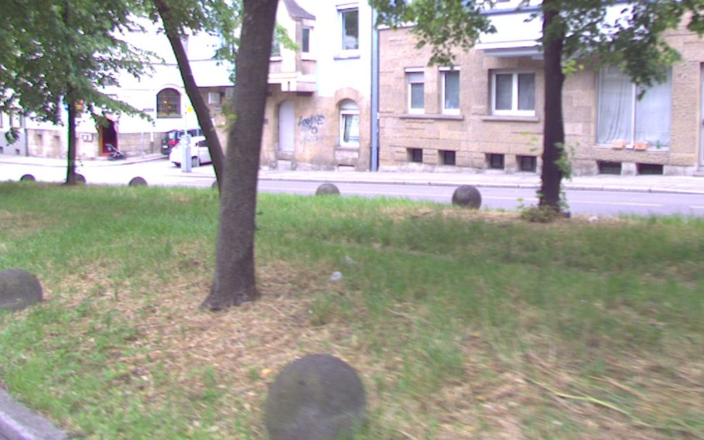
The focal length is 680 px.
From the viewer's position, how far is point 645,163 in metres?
17.8

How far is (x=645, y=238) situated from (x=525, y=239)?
47.8 inches

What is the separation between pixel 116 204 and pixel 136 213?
187 cm

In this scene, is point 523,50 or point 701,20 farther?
point 523,50

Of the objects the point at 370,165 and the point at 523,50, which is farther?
the point at 370,165

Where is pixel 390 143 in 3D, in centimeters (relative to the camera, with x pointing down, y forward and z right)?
(-270, 2487, 144)

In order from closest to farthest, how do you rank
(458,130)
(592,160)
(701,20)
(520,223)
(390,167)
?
(701,20)
(520,223)
(592,160)
(458,130)
(390,167)

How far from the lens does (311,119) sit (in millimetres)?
28149

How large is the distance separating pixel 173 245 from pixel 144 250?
406mm

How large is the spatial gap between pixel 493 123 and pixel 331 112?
26.0ft

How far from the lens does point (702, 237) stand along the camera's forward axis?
20.9ft

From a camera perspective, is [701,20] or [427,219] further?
[427,219]

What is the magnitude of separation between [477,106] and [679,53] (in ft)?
46.1

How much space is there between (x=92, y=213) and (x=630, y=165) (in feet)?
44.0

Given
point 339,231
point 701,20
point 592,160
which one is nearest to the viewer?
point 701,20

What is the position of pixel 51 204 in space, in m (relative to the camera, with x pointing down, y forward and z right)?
(-0.36, 14.92, -6.11)

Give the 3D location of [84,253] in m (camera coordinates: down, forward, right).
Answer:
(0.34, 8.10, -2.95)

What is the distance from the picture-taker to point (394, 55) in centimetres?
2425

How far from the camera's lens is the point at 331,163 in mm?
27437

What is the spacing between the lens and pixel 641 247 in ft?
20.3

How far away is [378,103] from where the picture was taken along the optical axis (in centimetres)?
2500

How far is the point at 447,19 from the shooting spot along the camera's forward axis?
1001 centimetres

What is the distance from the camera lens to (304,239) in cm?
781
